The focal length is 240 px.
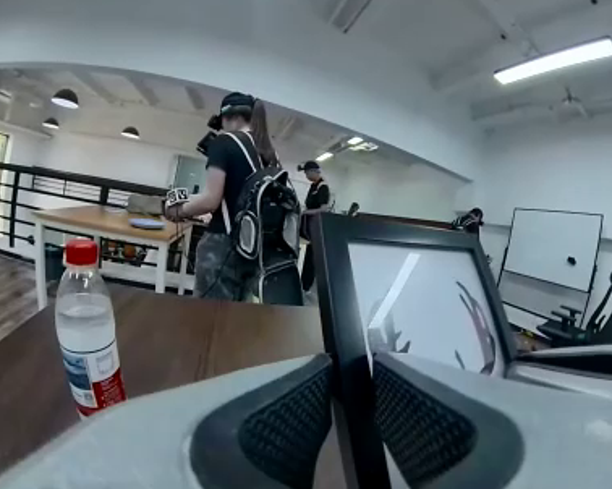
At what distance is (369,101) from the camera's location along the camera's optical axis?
8.652 ft

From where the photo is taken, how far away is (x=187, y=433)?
0.054 metres

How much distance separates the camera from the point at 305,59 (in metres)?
2.367

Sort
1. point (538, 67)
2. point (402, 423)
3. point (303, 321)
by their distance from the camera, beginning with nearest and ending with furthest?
point (402, 423) < point (303, 321) < point (538, 67)

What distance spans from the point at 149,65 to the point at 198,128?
2424 mm

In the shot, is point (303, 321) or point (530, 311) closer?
point (303, 321)

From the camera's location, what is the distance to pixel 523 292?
7.673 feet

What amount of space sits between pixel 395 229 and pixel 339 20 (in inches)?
134.24

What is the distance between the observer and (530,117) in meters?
2.282

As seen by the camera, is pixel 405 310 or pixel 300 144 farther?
pixel 300 144

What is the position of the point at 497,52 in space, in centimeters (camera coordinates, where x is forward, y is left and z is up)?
(177.6, -207.8, 222.0)

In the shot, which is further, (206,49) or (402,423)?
(206,49)

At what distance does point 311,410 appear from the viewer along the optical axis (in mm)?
88

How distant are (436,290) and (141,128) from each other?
5.506 m

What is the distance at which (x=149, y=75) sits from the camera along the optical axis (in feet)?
6.790

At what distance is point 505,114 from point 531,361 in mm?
4055

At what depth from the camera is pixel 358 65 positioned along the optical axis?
2.513 metres

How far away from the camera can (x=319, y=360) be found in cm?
10.2

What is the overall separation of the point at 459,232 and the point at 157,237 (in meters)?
1.717

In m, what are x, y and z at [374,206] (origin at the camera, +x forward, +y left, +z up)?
(5.199, -1.501, 0.846)

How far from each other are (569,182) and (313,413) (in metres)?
3.673

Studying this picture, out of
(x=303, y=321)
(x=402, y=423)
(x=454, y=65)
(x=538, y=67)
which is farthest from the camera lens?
(x=454, y=65)

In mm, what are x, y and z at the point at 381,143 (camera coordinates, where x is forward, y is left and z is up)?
(2841, -921, 1292)
